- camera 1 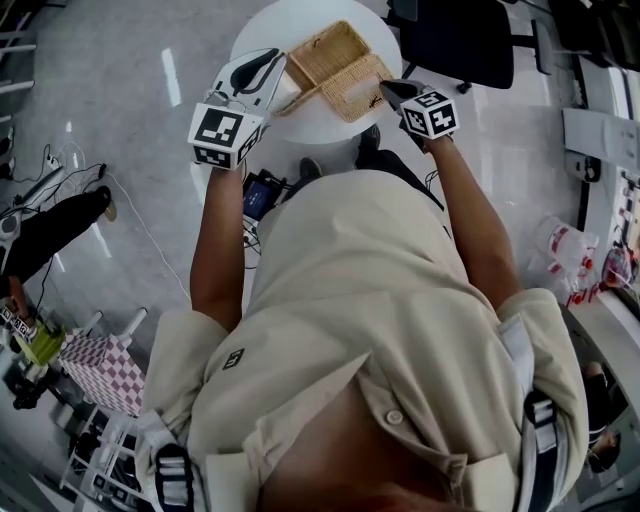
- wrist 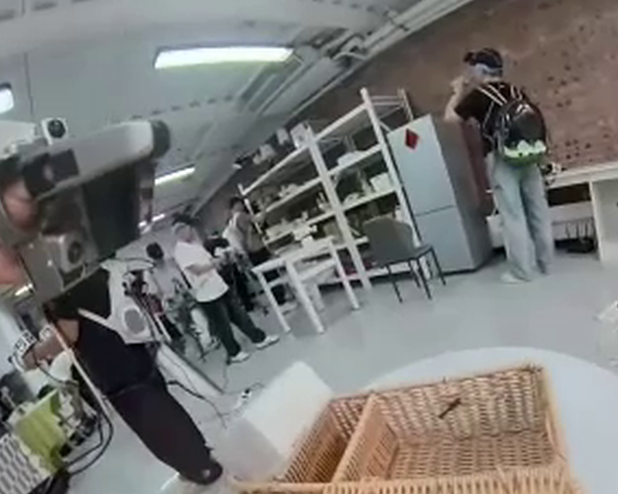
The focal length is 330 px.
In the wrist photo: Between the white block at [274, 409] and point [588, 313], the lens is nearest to the white block at [274, 409].
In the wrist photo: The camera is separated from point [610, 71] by 2.00m.
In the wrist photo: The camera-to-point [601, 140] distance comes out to 2.20m.
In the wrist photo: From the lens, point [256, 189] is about 5.74m away.
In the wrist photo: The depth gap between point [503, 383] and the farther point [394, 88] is 3.56m.
